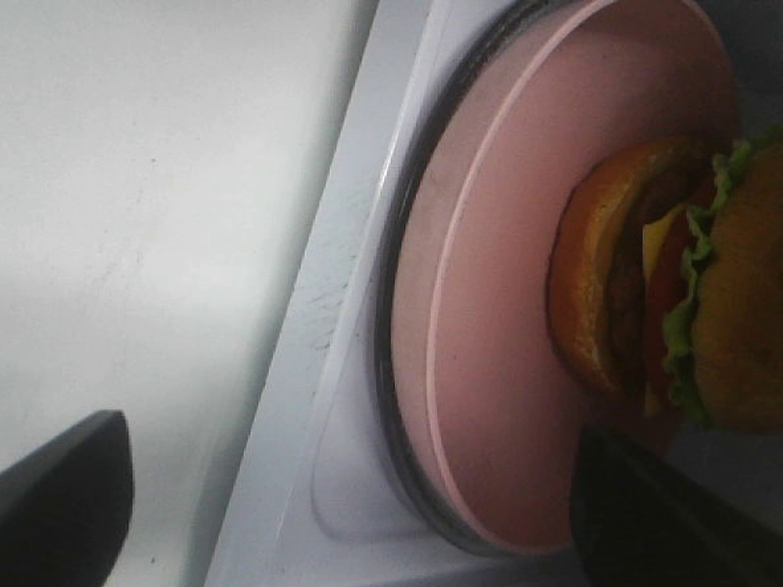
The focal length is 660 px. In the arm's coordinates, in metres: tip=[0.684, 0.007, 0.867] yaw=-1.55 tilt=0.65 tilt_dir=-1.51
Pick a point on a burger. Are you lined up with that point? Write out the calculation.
Burger: pixel (667, 272)
Going straight down, the gripper lands at: (124, 291)
Offset right in the image: about 0.138 m
Offset up in the image: about 0.006 m
Image right, in the arm's axes = (cos(yaw), sin(yaw)) = (cos(-1.55), sin(-1.55)) = (0.021, -1.000)
Image up, in the arm's axes = (-sin(yaw), cos(yaw)) = (1.000, 0.021)
Move = offset right * image right + offset up * image up = 0.138 * (0.021, -1.000) + 0.006 * (1.000, 0.021) = (0.009, -0.138) m
Target = tip + move = (0.684, 0.007) + (0.009, -0.138) = (0.693, -0.131) m
Distance to move = sqrt(0.009^2 + (-0.138)^2) = 0.138 m
Lined up (within 0.02 m)? 0.138 >= 0.02, so no
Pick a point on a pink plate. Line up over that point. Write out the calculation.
Pink plate: pixel (604, 76)
Going straight down, the gripper lands at: (124, 291)
Offset right in the image: about 0.160 m
Offset up in the image: about 0.065 m
Image right, in the arm's axes = (cos(yaw), sin(yaw)) = (cos(-1.55), sin(-1.55)) = (0.021, -1.000)
Image up, in the arm's axes = (-sin(yaw), cos(yaw)) = (1.000, 0.021)
Move = offset right * image right + offset up * image up = 0.160 * (0.021, -1.000) + 0.065 * (1.000, 0.021) = (0.068, -0.159) m
Target = tip + move = (0.684, 0.007) + (0.068, -0.159) = (0.752, -0.152) m
Distance to move = sqrt(0.068^2 + (-0.159)^2) = 0.173 m
Lined up before moving (within 0.02 m)? 0.173 >= 0.02, so no
